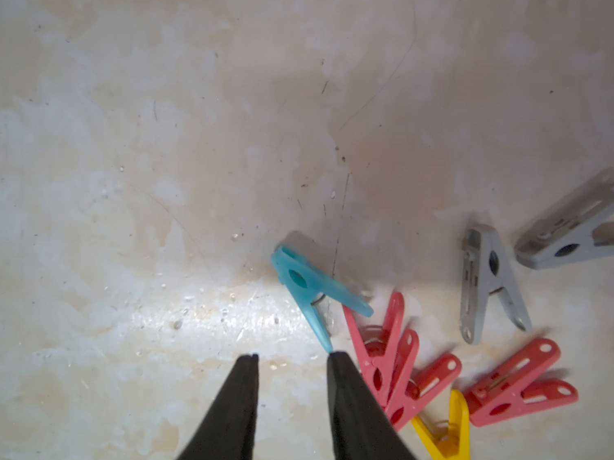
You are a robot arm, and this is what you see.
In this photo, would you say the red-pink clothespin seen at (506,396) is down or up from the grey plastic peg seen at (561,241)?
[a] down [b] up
[a] down
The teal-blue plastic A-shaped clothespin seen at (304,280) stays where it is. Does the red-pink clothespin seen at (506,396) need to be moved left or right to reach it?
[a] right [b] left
[b] left
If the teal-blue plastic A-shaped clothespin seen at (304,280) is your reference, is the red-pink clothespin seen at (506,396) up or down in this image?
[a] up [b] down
[b] down
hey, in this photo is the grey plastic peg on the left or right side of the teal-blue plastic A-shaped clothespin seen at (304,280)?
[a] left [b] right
[b] right
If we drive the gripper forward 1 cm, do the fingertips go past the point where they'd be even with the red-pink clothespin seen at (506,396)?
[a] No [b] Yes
[a] No
